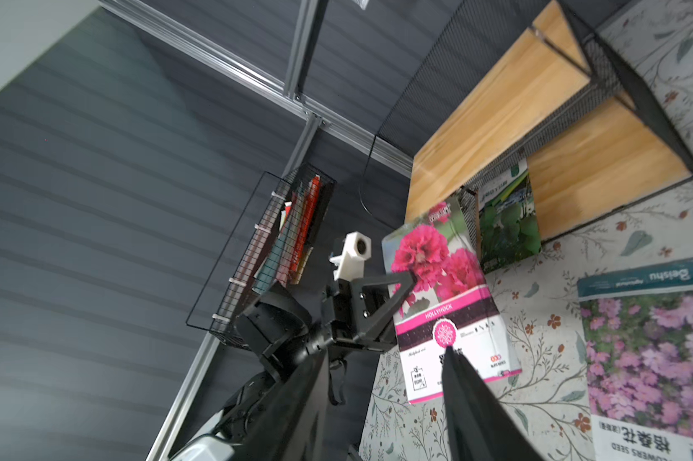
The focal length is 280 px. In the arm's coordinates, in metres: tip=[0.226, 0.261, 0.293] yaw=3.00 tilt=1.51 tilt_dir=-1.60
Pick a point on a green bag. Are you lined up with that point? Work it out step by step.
Green bag: at (509, 218)
Going straight down, the gripper lands: below the image
Offset right in the image ≈ -0.054 m
Offset up in the image ≈ 0.333 m
Image right, in the arm's axes = (cos(yaw), sin(yaw)) = (cos(3.00), sin(3.00)) = (-0.990, 0.141)
Image up, in the arm's axes = (-sin(yaw), cos(yaw)) = (-0.141, -0.990)
Move = offset right × image right + offset up × image up = -0.054 × (-0.990, 0.141) + 0.333 × (-0.141, -0.990) = (0.007, -0.337) m
Goal = tip + move = (0.226, 0.261) + (0.007, -0.337) = (0.233, -0.076) m
Distance to move = √(0.007² + (-0.337)²) = 0.337 m
Lined up (within 0.02 m)? 0.337 ≥ 0.02, so no
